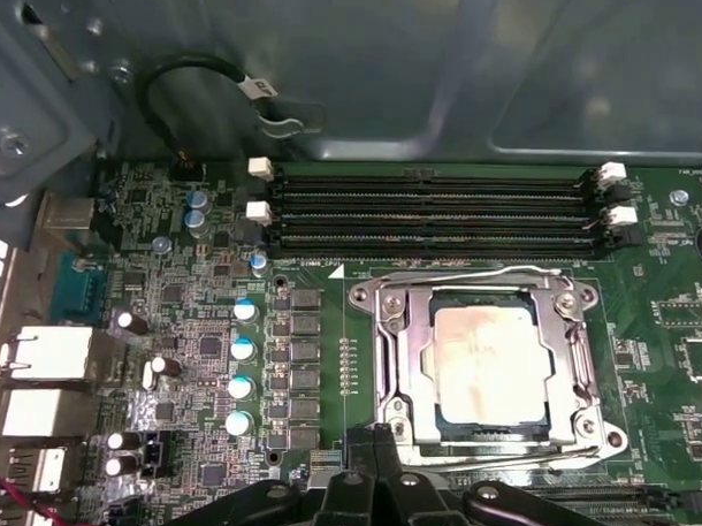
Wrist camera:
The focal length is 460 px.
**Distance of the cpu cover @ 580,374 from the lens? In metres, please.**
Around 0.172m

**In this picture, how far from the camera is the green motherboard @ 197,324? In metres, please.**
Around 0.176m

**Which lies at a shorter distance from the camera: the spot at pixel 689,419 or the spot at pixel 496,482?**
The spot at pixel 496,482

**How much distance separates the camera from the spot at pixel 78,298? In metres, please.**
Around 0.170m

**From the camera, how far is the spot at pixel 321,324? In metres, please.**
Around 0.179m

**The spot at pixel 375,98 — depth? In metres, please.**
Around 0.174m

